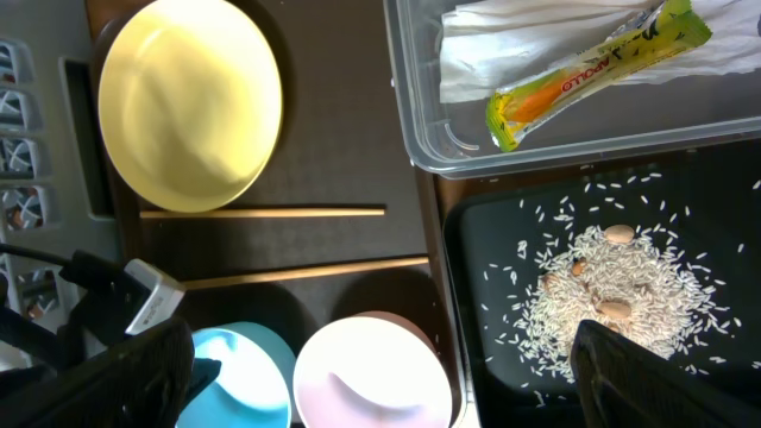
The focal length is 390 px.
Input: What's the distance from the claw tips to the black tray near 706,183? [centimetres]
Output: 28.5 centimeters
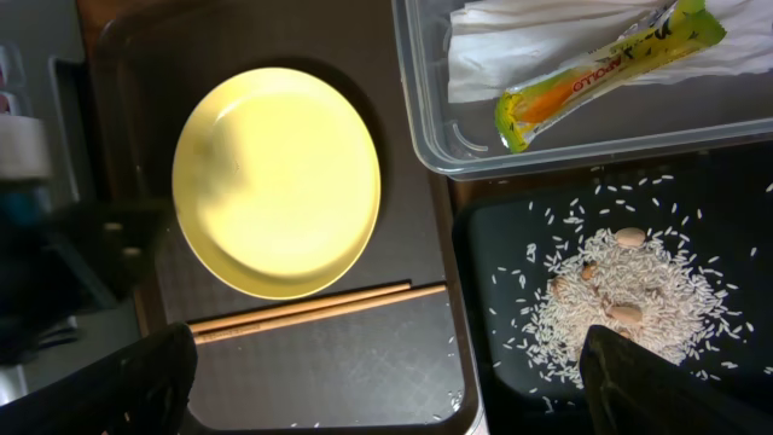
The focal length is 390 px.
Input: What's the distance from the claw tips to the wooden chopstick near 379,301? [centimetres]
Output: 22.5 centimeters
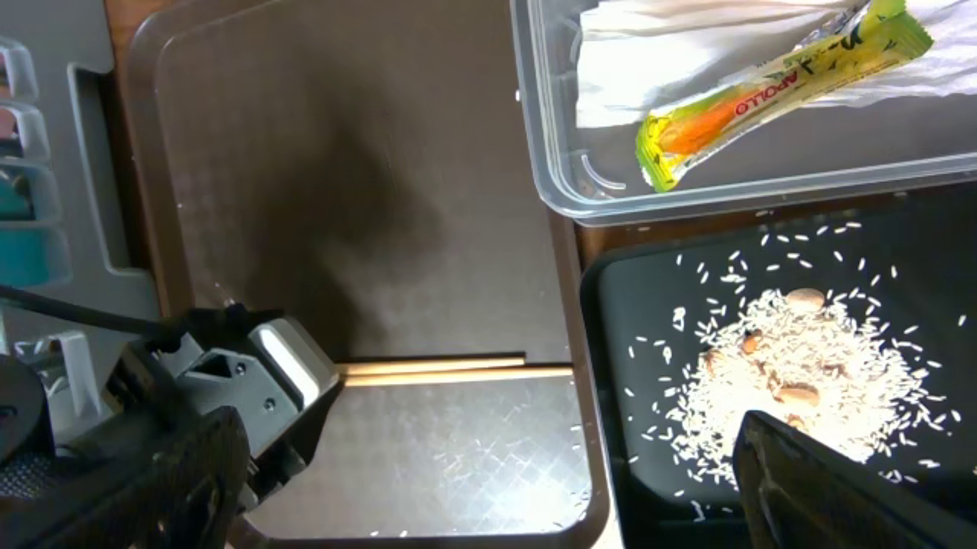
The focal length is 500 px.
Input: What's the distance from the claw tips to the snack wrapper near 880,40? [centimetres]
Output: 26.4 centimeters
